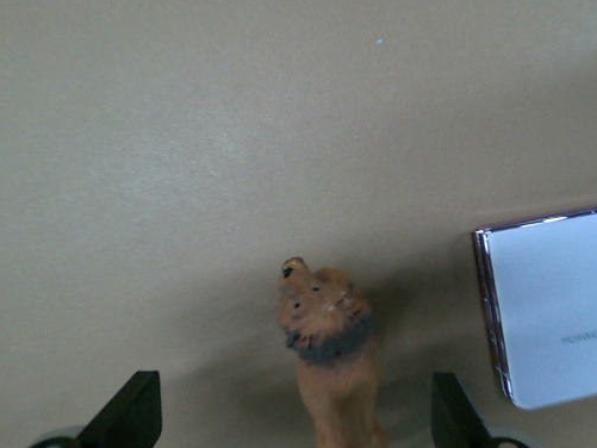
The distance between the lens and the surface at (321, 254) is 21.3 cm.
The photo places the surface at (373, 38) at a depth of 21.0 cm.
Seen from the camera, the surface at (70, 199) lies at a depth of 21.2 cm.
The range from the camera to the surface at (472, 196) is 21.1 cm.
